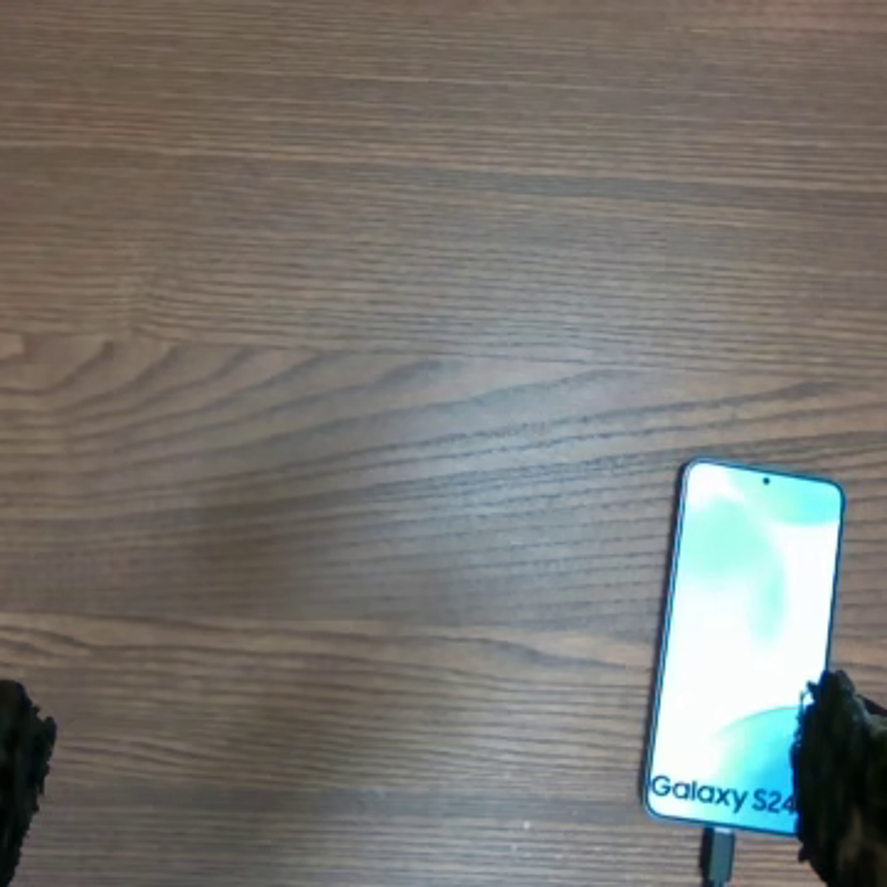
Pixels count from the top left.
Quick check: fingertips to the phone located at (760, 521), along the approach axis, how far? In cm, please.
23.8

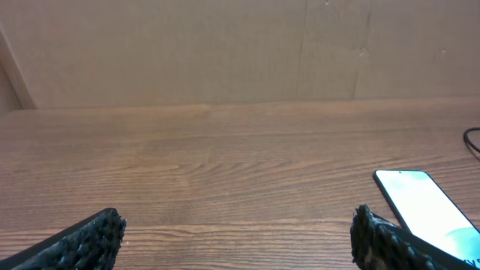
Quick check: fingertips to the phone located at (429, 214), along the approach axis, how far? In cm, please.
14.9

